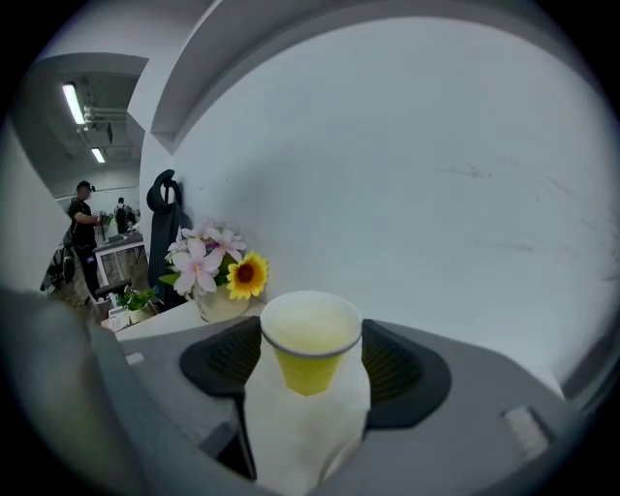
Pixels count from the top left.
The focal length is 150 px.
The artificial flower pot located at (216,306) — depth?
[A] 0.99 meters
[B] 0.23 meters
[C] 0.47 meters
B
